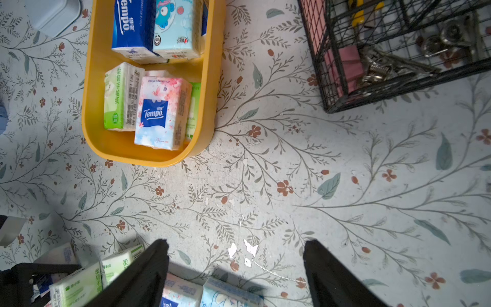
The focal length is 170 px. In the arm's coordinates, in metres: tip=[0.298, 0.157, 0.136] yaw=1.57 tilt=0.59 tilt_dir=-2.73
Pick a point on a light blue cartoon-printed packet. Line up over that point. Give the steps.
Light blue cartoon-printed packet: at (222, 294)
Where the gripper would land: (265, 200)
Error right in the image ≈ -0.048 m
Error up in the image ≈ -0.102 m
Image right, in the arm's axes = (cos(yaw), sin(yaw)) = (cos(1.57), sin(1.57)) = (0.001, 1.000)
Image up, in the arm's axes = (-sin(yaw), cos(yaw)) = (-1.000, 0.001)
Move = error right · image right + error up · image up = -0.048 · (0.001, 1.000) + (-0.102) · (-1.000, 0.001) = (0.102, -0.048) m
New position = tip + move = (0.298, 0.157) + (0.102, -0.048) = (0.400, 0.109) m
Distance to move = √(0.102² + (-0.048)²) = 0.113 m
Lined up before the move (within 0.02 m)? 0.113 ≥ 0.02, so no
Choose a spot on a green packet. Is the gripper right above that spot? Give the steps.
Green packet: at (123, 77)
Where the gripper would land: (265, 200)
Error right in the image ≈ -0.155 m
Error up in the image ≈ 0.135 m
Image right, in the arm's axes = (cos(yaw), sin(yaw)) = (cos(1.57), sin(1.57)) = (0.001, 1.000)
Image up, in the arm's axes = (-sin(yaw), cos(yaw)) = (-1.000, 0.001)
Move = error right · image right + error up · image up = -0.155 · (0.001, 1.000) + 0.135 · (-1.000, 0.001) = (-0.135, -0.155) m
New position = tip + move = (0.298, 0.157) + (-0.135, -0.155) = (0.163, 0.002) m
Distance to move = √((-0.135)² + (-0.155)²) = 0.206 m
Lined up (within 0.02 m)? 0.206 ≥ 0.02, so no
